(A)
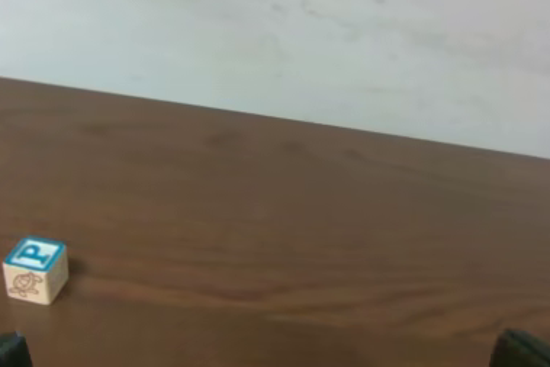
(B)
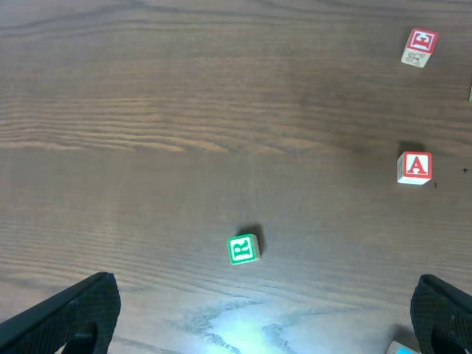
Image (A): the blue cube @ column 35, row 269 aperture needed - 44mm
